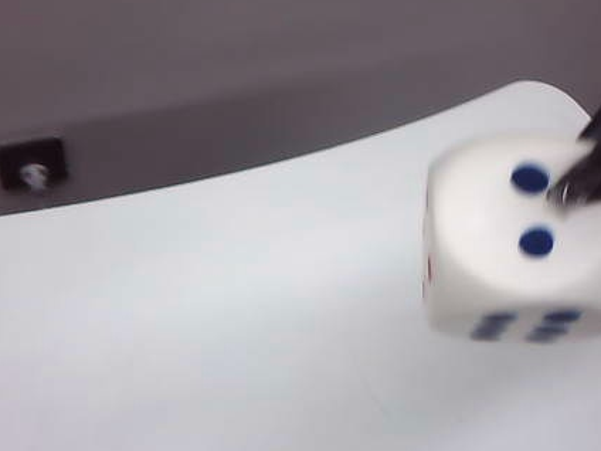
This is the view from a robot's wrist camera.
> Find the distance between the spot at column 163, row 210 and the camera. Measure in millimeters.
around 510 mm
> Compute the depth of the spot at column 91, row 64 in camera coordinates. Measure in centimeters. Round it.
around 84 cm
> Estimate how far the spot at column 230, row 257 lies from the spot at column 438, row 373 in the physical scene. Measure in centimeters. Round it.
around 18 cm
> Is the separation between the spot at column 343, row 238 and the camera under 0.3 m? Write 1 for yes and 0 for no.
0
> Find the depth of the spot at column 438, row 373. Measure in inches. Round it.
around 18 in
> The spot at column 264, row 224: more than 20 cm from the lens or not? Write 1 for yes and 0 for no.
1
